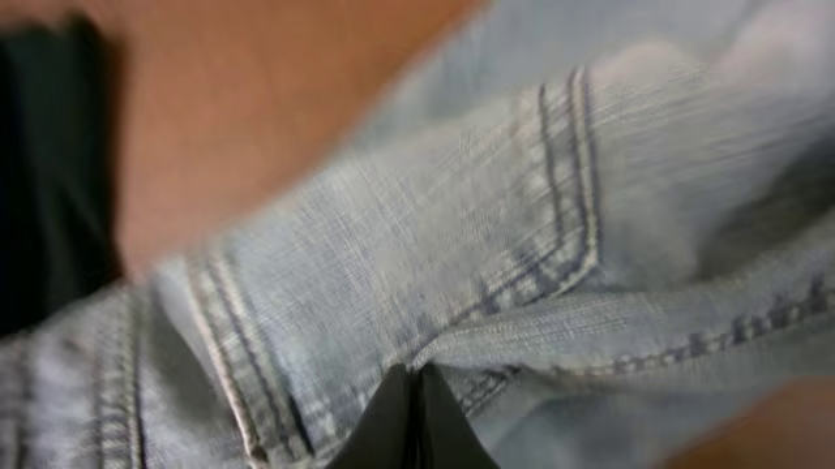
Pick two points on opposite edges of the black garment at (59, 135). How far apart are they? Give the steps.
Real size ≈ 13.2 cm
Edge pixels: (59, 31), (59, 306)
Apparent size = 306 − 31 = 275 px
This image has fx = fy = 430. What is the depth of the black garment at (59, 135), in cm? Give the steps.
Depth = focal length × real size / apparent size = 430 × 13.2 / 275 = 20.6 cm
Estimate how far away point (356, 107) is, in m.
0.194
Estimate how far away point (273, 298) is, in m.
0.187
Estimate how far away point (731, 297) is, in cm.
14.9
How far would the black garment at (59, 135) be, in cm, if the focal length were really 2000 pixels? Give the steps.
Depth = focal length × real size / apparent size = 2000 × 13.2 / 275 = 96.0 cm
